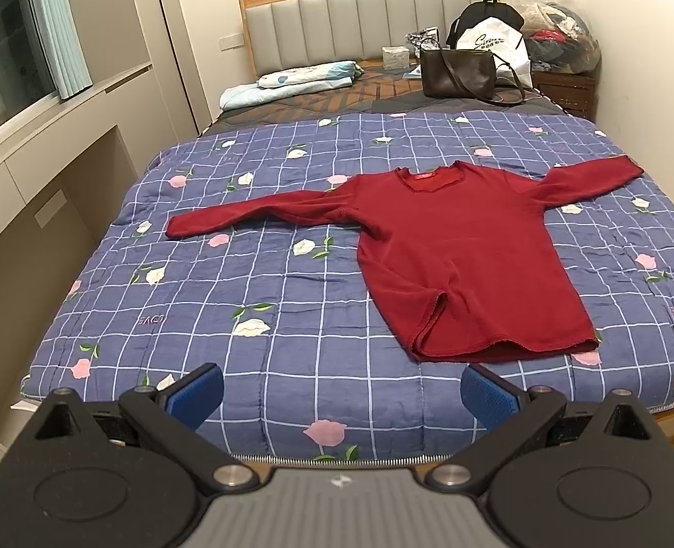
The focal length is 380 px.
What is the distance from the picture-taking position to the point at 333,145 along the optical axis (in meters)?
1.016

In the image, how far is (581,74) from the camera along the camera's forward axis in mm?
1687

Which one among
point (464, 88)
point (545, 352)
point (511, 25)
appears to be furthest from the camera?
point (511, 25)

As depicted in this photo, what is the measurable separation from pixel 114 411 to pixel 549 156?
1.044 m

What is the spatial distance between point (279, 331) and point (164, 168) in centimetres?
75.6

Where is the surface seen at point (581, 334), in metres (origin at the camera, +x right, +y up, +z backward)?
(0.352, -0.086, -0.449)

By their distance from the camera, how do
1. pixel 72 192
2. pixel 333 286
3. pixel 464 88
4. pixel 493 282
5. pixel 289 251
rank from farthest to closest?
pixel 72 192, pixel 464 88, pixel 289 251, pixel 333 286, pixel 493 282

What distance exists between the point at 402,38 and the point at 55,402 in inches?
88.81

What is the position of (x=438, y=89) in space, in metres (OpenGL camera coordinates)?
(0.404, 0.739, -1.319)

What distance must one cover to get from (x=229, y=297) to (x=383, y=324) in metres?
0.274

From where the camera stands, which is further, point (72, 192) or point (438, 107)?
point (72, 192)

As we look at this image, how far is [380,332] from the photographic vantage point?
53.4 cm

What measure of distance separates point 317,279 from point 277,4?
1915 mm

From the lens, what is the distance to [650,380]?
386mm

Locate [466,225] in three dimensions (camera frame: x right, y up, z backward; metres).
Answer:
(0.246, 0.092, -0.674)

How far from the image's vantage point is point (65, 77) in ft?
4.873

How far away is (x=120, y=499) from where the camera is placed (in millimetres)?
46

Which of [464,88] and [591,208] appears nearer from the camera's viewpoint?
[591,208]

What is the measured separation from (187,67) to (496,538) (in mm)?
2683

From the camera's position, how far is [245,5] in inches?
68.38

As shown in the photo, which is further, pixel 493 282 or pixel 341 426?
pixel 493 282

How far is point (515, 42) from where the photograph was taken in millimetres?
1399

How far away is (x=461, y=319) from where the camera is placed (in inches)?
19.89
